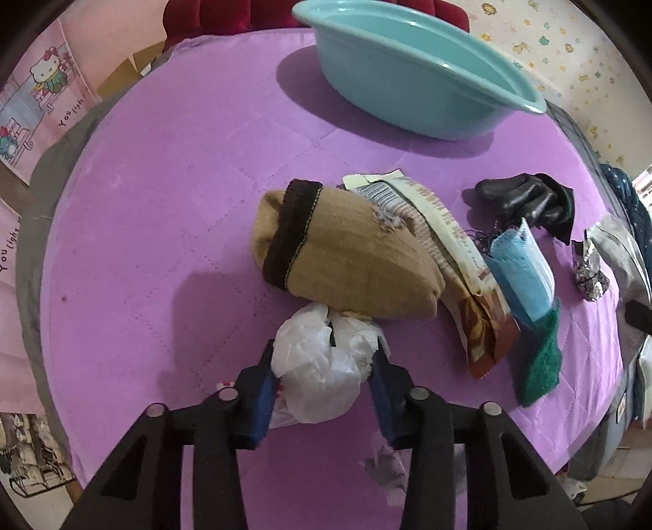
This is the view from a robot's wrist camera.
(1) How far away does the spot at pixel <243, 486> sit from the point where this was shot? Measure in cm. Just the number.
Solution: 10.9
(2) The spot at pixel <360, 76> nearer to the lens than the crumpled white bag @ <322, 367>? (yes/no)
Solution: no
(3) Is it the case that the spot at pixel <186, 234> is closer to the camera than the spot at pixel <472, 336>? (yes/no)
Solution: no
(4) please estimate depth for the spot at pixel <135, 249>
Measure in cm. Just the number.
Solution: 14.0
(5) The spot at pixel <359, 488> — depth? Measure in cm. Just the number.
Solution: 11.5
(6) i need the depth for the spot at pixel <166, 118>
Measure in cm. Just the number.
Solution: 17.6
